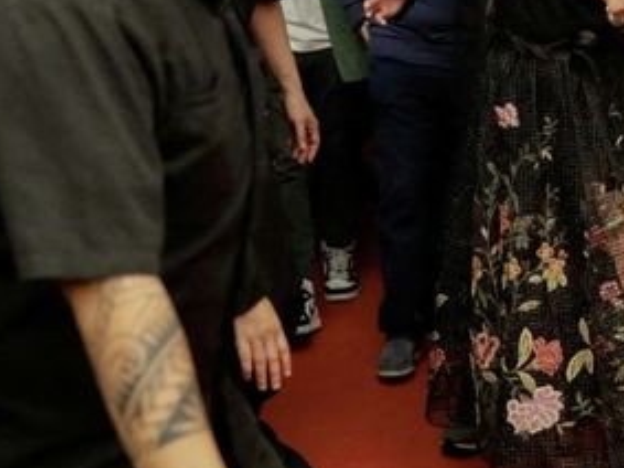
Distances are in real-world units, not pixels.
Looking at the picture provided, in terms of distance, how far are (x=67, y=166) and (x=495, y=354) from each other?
210 cm

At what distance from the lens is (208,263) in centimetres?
176

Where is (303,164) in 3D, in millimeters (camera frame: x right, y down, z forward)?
(-23, -189, 4305)

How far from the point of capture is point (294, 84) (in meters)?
4.05

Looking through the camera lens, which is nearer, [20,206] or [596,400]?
[20,206]

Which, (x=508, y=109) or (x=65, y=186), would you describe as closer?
(x=65, y=186)

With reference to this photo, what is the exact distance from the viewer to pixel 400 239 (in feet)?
15.2

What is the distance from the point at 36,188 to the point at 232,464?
560 millimetres

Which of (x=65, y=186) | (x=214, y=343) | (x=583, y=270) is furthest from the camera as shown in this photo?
(x=583, y=270)

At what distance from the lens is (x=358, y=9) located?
4.74 metres

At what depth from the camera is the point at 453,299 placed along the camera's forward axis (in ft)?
12.2

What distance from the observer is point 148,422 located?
5.08 feet

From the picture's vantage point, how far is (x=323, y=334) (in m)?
5.03

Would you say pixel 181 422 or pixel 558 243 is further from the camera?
pixel 558 243

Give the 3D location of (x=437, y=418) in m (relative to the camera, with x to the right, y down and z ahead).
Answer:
(0.33, 0.48, 4.17)

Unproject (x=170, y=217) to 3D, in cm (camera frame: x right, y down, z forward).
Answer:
(-15, -2, 173)

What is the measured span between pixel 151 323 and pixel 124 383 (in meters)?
0.06

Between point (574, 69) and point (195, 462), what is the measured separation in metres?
2.07

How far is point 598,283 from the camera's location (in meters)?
3.40

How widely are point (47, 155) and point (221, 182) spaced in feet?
0.83

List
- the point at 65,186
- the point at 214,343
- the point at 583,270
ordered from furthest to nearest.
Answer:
1. the point at 583,270
2. the point at 214,343
3. the point at 65,186

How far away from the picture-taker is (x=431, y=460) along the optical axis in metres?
4.07

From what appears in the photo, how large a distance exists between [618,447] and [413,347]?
1302mm
